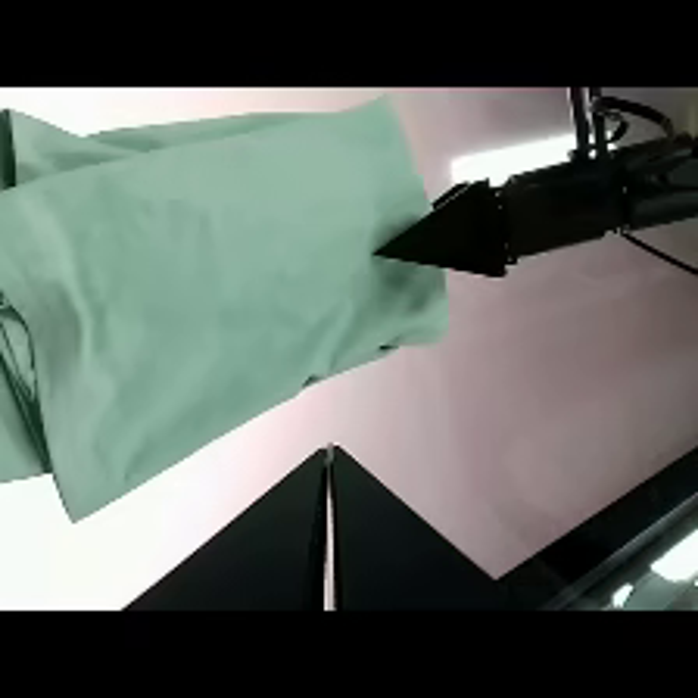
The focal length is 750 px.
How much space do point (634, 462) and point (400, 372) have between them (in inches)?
11.49

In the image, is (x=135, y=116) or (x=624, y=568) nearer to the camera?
(x=135, y=116)

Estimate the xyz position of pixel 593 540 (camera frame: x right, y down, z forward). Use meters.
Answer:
(0.239, 0.160, 0.666)

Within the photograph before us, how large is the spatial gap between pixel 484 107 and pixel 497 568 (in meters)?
0.367

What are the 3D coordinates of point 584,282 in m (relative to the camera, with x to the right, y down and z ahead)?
(0.229, -0.070, 0.663)

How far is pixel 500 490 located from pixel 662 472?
0.228 metres

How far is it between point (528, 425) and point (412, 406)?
4.90 inches

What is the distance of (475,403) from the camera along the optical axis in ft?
1.912

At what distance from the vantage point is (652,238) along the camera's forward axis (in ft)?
2.384

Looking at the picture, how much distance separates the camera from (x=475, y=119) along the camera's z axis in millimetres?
593

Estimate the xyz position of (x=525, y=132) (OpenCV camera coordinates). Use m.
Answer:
(0.167, -0.191, 0.625)

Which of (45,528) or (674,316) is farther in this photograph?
(674,316)

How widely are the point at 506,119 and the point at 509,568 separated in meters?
0.365

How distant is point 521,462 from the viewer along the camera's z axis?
0.611m

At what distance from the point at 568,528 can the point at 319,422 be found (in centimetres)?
27.7

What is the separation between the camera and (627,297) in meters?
0.697

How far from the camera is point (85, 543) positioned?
1.368 ft

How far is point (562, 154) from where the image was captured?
65.3 centimetres

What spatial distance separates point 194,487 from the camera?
1.478 feet

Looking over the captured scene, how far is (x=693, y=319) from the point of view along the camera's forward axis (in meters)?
0.755

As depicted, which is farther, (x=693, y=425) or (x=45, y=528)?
(x=693, y=425)
